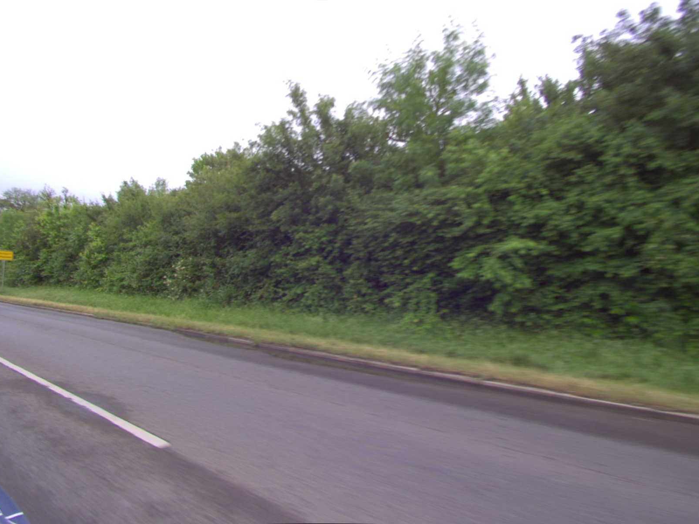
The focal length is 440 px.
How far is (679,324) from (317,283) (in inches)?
351

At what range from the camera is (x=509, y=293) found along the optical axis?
9.71 m

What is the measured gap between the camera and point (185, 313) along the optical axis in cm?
1556

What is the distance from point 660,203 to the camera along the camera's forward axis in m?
8.53

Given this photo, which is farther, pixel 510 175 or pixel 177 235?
pixel 177 235

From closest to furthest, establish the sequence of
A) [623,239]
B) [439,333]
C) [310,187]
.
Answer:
[623,239], [439,333], [310,187]

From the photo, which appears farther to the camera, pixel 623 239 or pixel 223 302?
pixel 223 302

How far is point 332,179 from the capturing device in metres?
13.6

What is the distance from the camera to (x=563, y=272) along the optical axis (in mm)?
9643

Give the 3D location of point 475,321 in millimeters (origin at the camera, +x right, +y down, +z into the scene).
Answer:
(3089, 1428, 10994)

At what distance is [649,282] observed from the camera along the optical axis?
881 cm

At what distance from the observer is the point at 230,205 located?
1602cm

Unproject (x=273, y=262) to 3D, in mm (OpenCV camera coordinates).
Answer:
(-2613, 3, 14846)

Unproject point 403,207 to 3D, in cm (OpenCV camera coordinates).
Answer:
(130, -131, 1079)

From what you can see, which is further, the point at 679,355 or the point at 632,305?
the point at 632,305

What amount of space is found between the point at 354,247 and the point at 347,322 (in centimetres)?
260

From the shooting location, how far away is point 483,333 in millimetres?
10454

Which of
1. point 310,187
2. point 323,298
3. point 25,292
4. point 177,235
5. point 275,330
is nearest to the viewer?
point 275,330

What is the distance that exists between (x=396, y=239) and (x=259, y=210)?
5.39 metres

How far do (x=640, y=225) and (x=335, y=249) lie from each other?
26.1ft

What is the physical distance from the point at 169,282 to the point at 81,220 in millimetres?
15011

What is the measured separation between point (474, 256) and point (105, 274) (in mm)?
22713

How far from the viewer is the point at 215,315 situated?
15.4m
